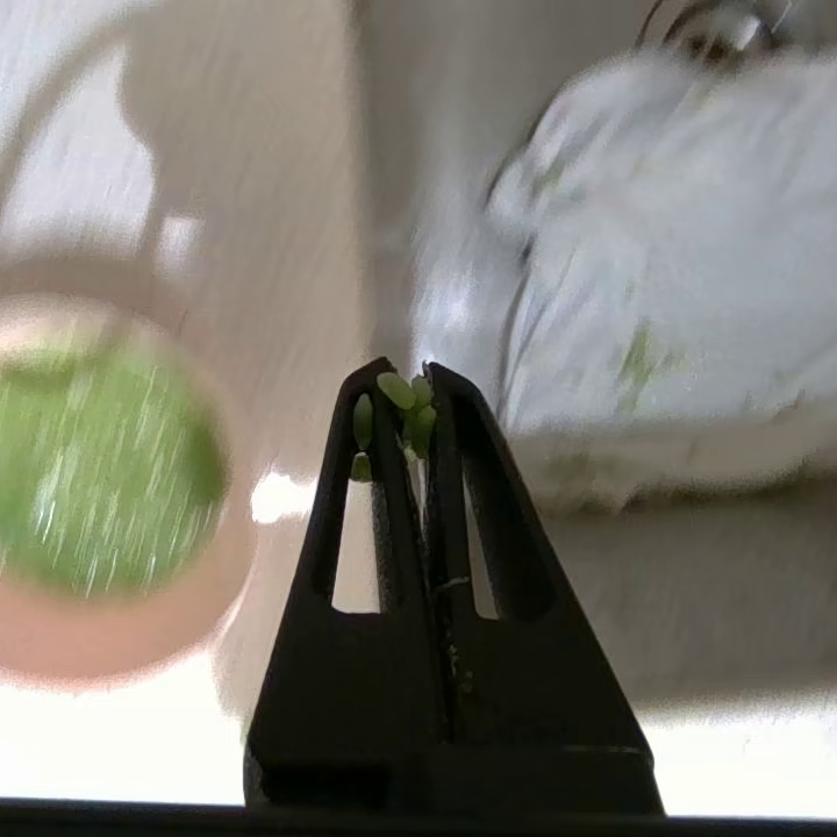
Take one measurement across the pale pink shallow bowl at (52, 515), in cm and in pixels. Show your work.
True size: about 13.4 cm
Edges: (40, 298), (62, 685)
Size in pixels = sqrt((62 - 40)^2 + (685 - 298)^2) = 388 px
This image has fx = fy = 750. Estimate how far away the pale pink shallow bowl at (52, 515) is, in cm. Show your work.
Depth = focal length * true size / size in pixels = 750 * 13.4 / 388 = 25.9 cm
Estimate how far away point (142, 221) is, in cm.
25.2
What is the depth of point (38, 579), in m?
0.271
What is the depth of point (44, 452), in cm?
26.2
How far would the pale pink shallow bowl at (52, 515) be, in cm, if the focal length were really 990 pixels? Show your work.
Depth = focal length * true size / size in pixels = 990 * 13.4 / 388 = 34.2 cm
